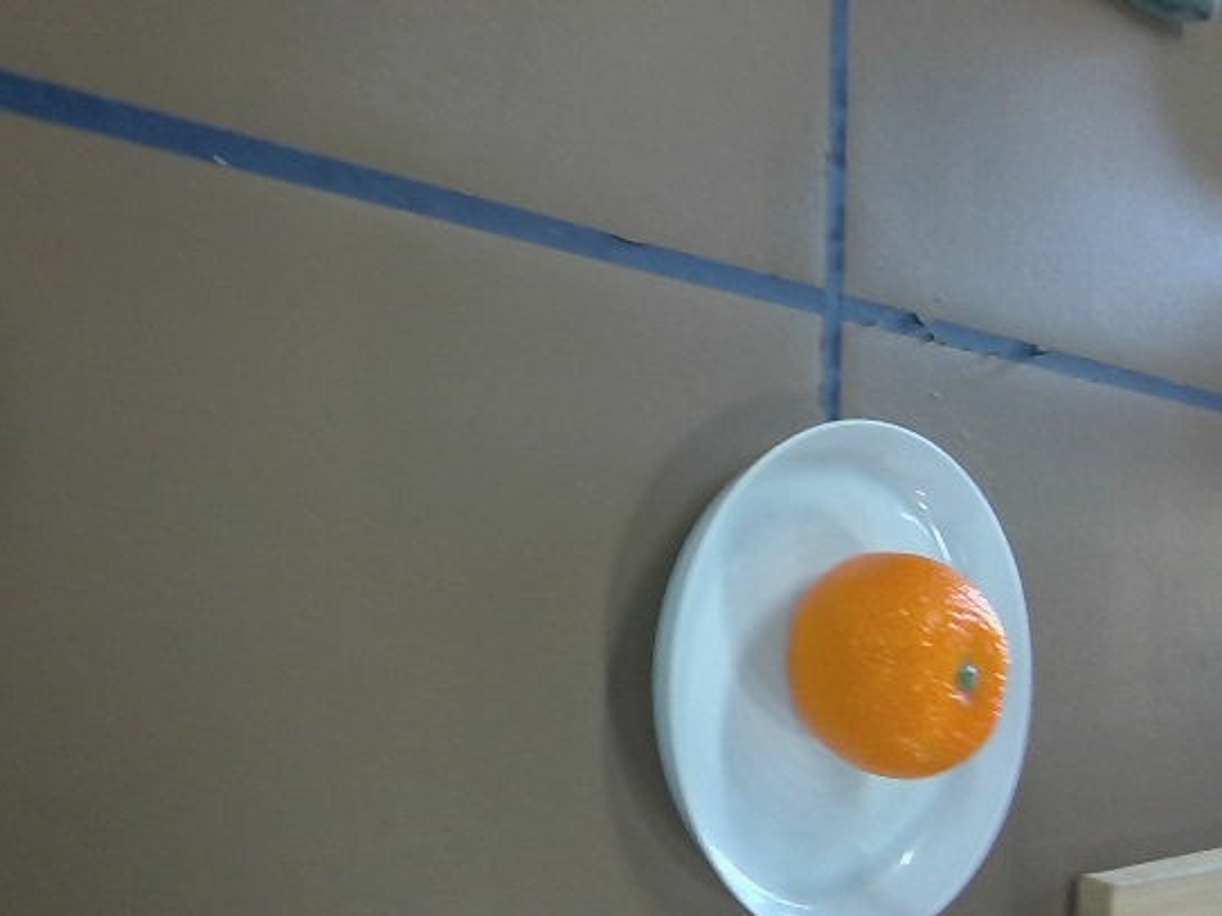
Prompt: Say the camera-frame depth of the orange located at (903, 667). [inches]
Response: 14.2 inches

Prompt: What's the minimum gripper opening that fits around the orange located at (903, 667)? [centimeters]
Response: 8.0 centimeters

